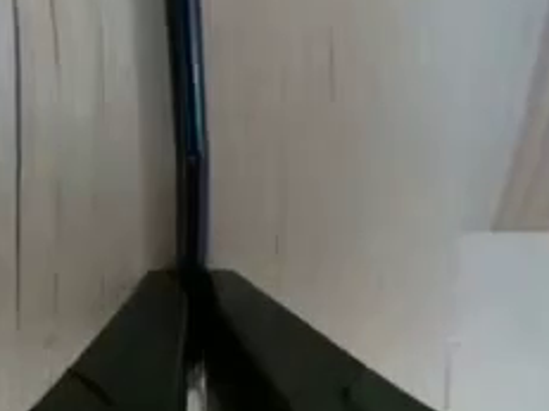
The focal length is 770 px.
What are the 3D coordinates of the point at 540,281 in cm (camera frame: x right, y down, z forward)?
(3.3, 1.0, 10.6)

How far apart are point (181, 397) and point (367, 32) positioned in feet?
0.156

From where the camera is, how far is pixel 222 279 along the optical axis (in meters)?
0.092

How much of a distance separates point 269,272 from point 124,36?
3.3cm

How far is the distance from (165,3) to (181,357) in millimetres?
39

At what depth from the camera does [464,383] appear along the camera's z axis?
0.107 metres

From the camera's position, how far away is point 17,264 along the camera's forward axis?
9.0 cm

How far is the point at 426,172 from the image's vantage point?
99 mm

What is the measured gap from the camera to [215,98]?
91 mm

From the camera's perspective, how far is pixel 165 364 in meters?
0.075

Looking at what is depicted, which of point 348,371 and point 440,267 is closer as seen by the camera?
point 348,371

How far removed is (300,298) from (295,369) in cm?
2.1

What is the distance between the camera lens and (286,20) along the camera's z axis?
9.0 cm

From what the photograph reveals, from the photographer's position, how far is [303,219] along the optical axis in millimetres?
97

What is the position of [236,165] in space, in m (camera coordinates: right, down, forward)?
(-0.005, -0.005, 0.093)

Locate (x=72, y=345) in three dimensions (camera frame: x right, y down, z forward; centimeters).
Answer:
(-2.5, 1.7, 9.4)

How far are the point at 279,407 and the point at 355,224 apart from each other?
0.031 m

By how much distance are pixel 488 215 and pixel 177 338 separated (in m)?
0.043

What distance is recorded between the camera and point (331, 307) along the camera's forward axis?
0.100 metres
